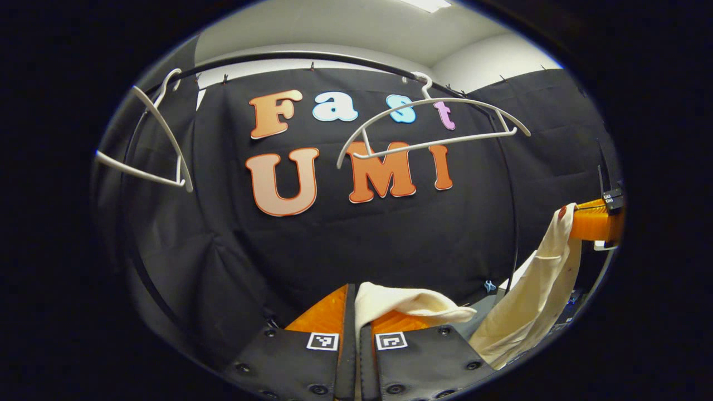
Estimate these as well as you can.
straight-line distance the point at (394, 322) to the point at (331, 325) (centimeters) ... 3.3
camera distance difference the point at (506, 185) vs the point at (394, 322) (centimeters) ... 101.9
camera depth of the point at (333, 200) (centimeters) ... 74.5
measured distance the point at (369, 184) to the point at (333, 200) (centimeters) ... 17.8
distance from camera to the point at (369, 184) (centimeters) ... 79.2
